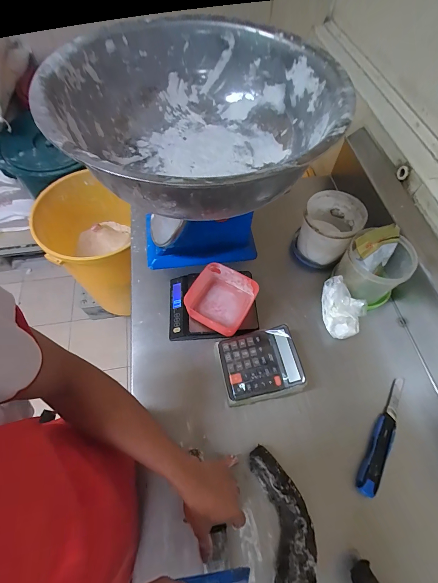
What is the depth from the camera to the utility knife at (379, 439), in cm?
55.2
